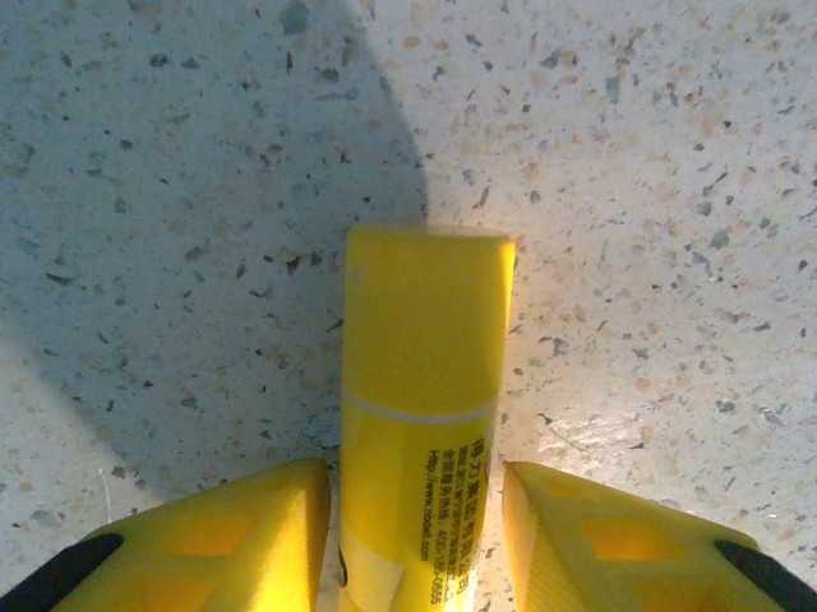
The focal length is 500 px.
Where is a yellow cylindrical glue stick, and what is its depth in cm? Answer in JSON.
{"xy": [427, 287], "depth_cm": 6.6}
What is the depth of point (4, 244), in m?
0.082
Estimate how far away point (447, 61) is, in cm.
8.2
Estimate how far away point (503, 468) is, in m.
0.101
